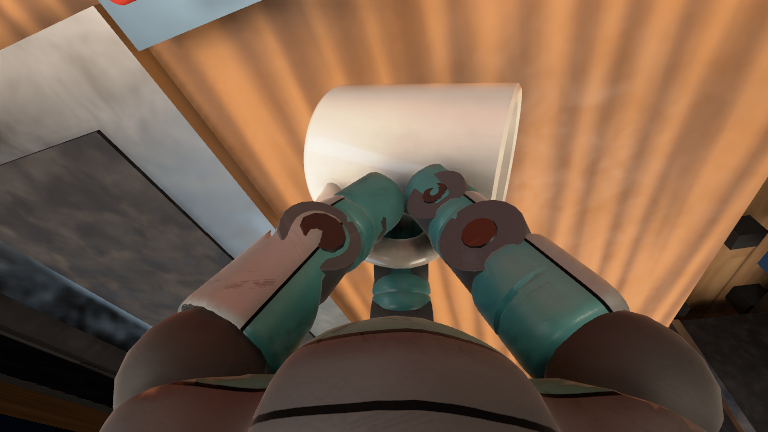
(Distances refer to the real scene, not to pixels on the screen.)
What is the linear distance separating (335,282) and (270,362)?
27 mm

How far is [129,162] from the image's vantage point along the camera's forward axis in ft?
0.956

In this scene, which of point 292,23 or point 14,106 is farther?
point 14,106

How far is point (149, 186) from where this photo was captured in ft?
1.019

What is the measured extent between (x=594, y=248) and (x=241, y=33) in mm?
439

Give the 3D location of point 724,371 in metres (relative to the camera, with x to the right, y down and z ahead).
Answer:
(1.642, 0.750, 1.510)

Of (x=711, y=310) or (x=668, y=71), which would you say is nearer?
(x=668, y=71)

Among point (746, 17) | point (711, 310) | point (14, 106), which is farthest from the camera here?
point (711, 310)

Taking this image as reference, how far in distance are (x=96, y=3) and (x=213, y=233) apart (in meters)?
0.222

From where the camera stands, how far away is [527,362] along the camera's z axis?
0.202ft

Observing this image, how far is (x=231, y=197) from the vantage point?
323 millimetres

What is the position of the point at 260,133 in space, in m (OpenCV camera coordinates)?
(-0.115, -0.076, 0.290)

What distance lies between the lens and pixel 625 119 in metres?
0.271

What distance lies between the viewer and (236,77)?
10.04 inches

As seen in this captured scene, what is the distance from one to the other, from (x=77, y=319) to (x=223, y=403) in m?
0.703

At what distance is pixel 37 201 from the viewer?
0.329 meters

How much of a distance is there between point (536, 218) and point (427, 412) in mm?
373

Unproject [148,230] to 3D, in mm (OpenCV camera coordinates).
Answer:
(-268, 17, 357)

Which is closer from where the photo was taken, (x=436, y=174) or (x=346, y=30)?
(x=436, y=174)

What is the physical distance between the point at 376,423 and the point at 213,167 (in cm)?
32.1

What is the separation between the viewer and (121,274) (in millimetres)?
421

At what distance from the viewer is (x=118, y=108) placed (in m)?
0.257

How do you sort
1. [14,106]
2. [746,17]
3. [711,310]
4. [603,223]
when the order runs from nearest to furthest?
[746,17]
[14,106]
[603,223]
[711,310]
